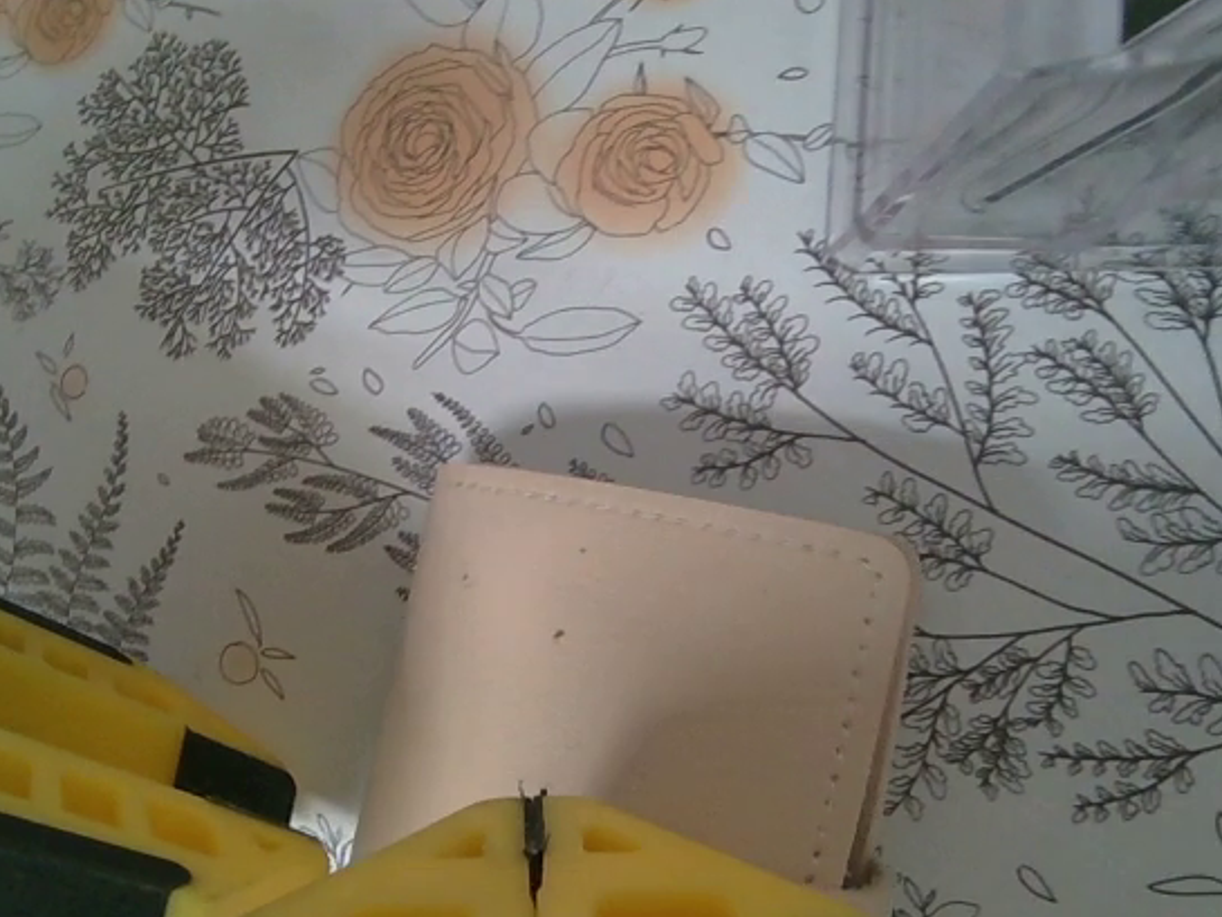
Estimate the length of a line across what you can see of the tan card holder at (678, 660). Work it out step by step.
Physical size ~ 6.3 cm
Edges: (405, 656), (889, 734)
Apparent size = sqrt((889 - 405)**2 + (734 - 656)**2) = 490 px
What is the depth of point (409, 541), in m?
0.15
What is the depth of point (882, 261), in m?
0.13
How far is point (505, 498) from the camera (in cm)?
11.7
